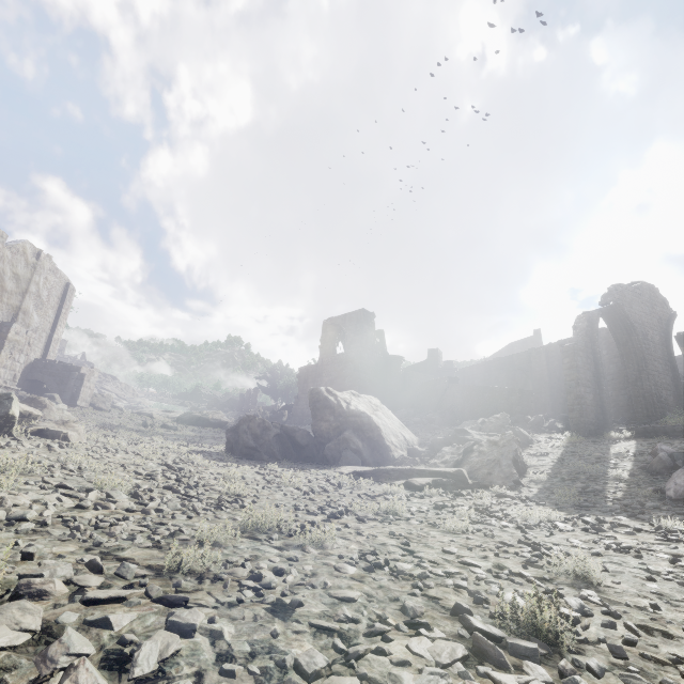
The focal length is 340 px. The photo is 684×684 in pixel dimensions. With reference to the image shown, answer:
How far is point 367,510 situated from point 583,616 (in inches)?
124

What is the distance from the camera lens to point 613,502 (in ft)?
21.2

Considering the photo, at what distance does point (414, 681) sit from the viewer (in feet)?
3.98

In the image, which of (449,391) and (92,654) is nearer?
(92,654)

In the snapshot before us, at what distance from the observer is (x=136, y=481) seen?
205 inches

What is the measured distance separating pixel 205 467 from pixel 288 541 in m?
6.69

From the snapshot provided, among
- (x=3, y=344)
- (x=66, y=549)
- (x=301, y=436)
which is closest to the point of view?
(x=66, y=549)

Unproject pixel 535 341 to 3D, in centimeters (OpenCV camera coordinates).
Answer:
(3641, -10, 6419)

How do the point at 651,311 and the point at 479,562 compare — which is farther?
the point at 651,311

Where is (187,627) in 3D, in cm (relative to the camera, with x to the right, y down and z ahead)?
(-62, 114, 137)

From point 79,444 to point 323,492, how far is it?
6.20 meters

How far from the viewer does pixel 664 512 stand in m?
5.63

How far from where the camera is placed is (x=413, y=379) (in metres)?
35.4

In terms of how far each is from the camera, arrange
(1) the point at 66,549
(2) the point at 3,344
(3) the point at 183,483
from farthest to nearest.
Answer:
(2) the point at 3,344 > (3) the point at 183,483 > (1) the point at 66,549

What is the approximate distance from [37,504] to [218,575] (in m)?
2.22

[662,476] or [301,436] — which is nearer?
[662,476]

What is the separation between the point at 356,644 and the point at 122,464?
22.3 feet

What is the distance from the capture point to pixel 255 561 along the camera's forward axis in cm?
232

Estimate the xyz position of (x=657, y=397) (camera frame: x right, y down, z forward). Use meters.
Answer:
(14.74, 2.57, 15.96)

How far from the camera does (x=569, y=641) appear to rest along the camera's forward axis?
1.56 meters

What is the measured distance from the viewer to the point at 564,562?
279 centimetres

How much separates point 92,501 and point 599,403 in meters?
17.0

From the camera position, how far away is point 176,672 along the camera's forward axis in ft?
3.77
